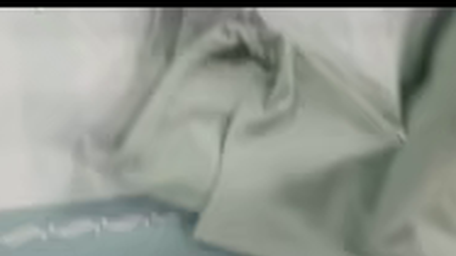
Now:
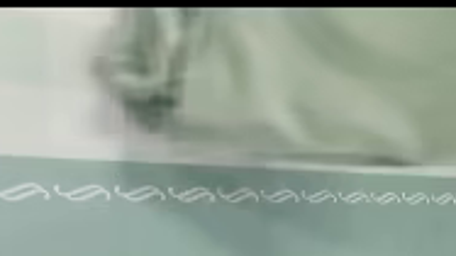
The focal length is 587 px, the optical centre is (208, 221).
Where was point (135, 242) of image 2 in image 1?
[175, 254]
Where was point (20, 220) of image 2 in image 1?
[79, 248]
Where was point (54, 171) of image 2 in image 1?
[101, 205]
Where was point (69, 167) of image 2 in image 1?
[112, 199]
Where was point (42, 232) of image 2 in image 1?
[97, 255]
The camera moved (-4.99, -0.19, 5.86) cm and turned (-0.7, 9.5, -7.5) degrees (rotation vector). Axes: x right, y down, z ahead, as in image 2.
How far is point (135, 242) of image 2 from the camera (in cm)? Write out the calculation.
Same point in image 1: (175, 254)
Lens distortion: small
Corrected for the turn = (175, 254) rotated by (0.7, -9.5, 7.5) degrees = (72, 236)
Parallax in x = 72 - 135 = -63 px
Pixels from centre = 72 - 208 = -136 px
Depth = (focal length · move right - pixels from centre · move ahead) / parallax = (587 · (-4.99) - (-136) · 5.86) / (-63) = (-2929.13 - (-796.96)) / (-63) = -2132.17 / (-63) = 33.8 cm
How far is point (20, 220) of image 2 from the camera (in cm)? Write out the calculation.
Same point in image 1: (79, 248)
Lens distortion: small
Corrected for the turn = (79, 248) rotated by (0.7, -9.5, 7.5) degrees = (-30, 217)
Parallax in x = -30 - 20 = -50 px
Pixels from centre = -30 - 208 = -238 px
Depth = (focal length · move right - pixels from centre · move ahead) / parallax = (587 · (-4.99) - (-238) · 5.86) / (-50) = (-2929.13 - (-1394.68)) / (-50) = -1534.45 / (-50) = 30.7 cm
